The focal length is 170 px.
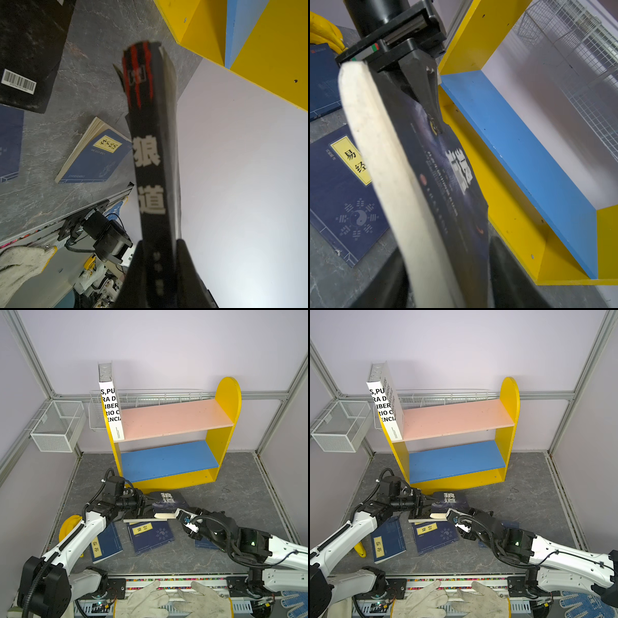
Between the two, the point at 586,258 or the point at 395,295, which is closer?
the point at 395,295

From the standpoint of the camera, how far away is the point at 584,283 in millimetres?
371

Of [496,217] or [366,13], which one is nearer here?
[366,13]

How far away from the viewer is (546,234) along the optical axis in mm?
541

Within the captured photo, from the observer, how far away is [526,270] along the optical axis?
17.36 inches

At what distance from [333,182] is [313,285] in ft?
0.430

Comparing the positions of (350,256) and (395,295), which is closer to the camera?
(395,295)

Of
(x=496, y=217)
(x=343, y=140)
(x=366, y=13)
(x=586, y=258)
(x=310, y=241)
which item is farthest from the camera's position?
(x=496, y=217)

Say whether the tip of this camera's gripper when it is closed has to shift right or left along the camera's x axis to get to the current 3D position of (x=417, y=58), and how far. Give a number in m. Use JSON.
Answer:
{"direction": "left", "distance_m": 0.031}

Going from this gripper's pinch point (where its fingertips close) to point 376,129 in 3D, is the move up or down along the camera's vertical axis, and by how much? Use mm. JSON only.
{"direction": "up", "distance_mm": 55}

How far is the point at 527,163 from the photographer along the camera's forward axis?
1.333 ft

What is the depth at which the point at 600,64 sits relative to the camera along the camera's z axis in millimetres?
479

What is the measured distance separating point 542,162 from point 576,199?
4.81 inches

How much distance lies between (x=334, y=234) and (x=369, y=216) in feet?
0.166

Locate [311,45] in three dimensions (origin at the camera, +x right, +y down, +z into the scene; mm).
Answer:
(-358, -238, 367)

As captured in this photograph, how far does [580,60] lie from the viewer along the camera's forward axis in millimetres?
499

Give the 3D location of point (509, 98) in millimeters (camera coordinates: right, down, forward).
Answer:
(170, -201, 677)

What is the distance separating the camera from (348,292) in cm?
23.6

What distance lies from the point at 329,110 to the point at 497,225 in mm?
451

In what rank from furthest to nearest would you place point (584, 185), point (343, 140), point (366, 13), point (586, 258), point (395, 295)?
point (584, 185) > point (586, 258) > point (343, 140) > point (366, 13) > point (395, 295)

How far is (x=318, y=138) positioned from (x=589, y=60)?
2.204 ft

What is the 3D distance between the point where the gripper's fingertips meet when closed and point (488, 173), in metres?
0.431

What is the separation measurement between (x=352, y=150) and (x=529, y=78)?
0.588 meters

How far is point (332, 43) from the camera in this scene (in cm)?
38.3

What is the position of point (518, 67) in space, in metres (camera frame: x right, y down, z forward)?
(0.193, -0.293, 0.632)

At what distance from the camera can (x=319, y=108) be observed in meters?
0.314

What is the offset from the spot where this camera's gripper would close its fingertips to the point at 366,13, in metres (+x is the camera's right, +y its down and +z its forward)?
(-0.075, -0.160, 0.042)
